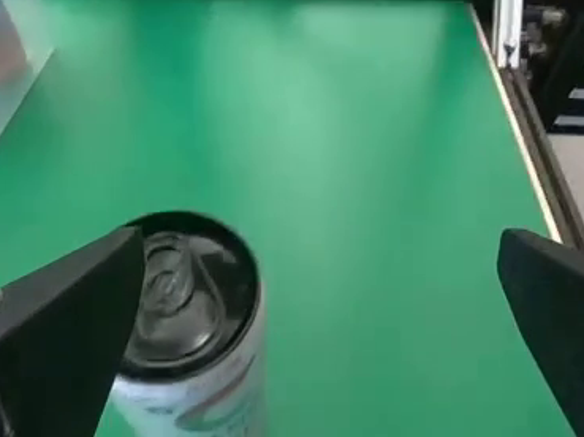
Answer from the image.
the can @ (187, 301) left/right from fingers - Left by 0.03 m.
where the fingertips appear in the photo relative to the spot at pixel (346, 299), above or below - Above.
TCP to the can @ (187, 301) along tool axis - 0.02 m.
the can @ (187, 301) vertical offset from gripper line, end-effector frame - Down by 0.03 m.
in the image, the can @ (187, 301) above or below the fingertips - Below.
